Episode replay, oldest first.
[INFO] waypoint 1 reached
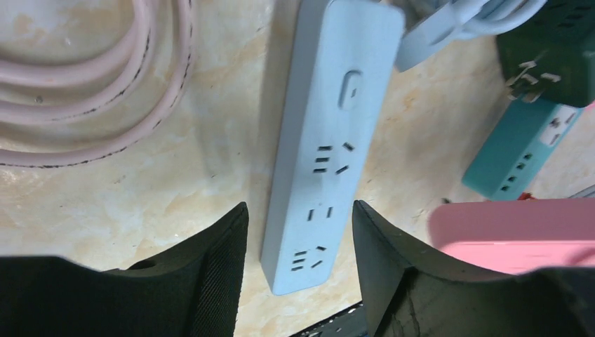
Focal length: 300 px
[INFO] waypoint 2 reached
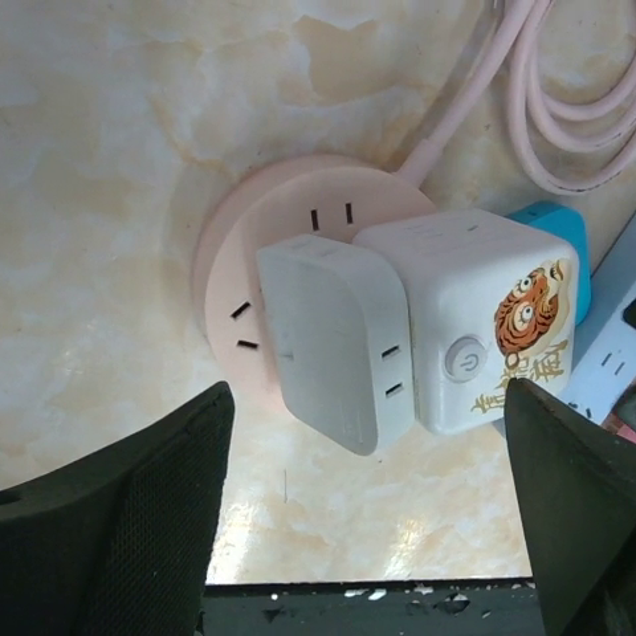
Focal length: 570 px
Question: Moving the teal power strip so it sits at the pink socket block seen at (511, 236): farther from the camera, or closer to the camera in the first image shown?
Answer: closer

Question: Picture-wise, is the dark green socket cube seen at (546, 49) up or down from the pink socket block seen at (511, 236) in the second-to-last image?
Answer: up

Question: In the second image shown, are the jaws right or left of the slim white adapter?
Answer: right

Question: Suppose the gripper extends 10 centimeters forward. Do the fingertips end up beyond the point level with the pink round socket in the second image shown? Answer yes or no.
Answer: yes

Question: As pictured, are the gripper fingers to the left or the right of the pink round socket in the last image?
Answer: right

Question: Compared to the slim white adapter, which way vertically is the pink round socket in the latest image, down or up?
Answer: up

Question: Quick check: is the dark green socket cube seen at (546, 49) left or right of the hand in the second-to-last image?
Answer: right

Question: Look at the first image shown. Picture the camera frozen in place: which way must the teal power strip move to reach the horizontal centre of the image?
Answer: left

